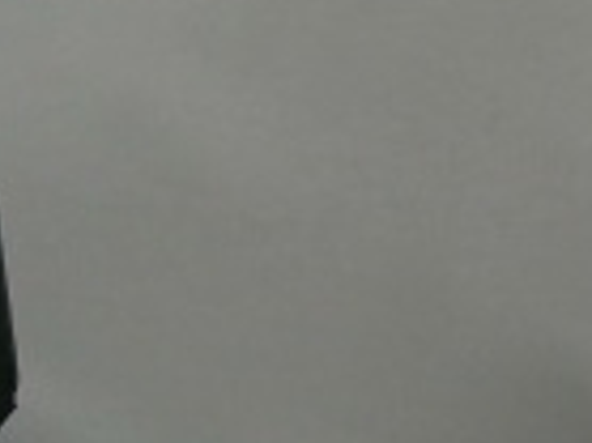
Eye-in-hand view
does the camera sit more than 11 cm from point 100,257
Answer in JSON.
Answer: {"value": true}
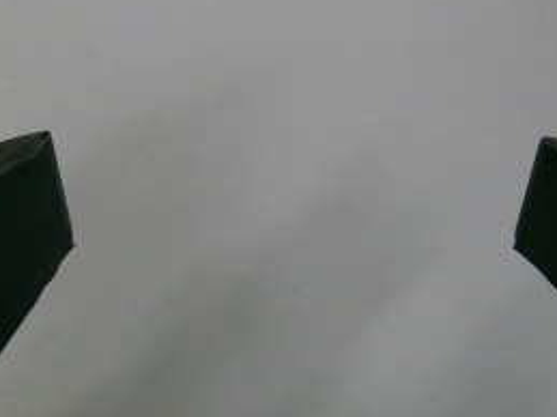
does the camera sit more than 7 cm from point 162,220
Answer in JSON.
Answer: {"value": true}
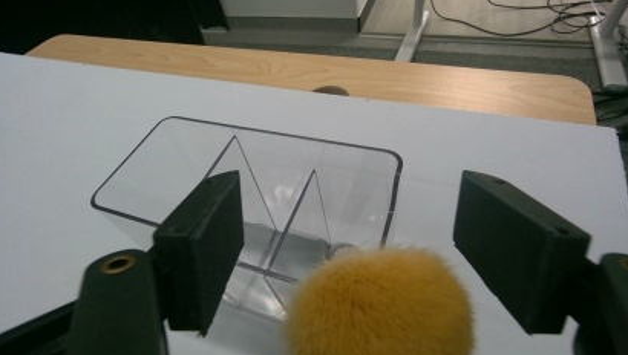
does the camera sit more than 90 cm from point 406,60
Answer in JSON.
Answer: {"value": true}
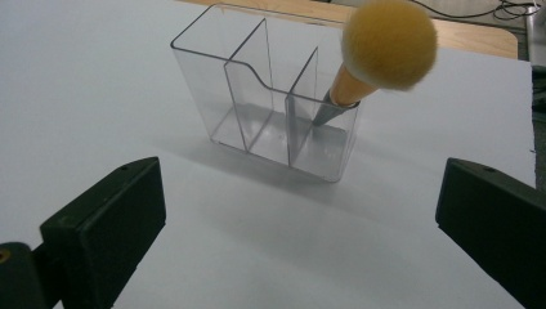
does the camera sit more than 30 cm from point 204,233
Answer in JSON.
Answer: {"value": false}
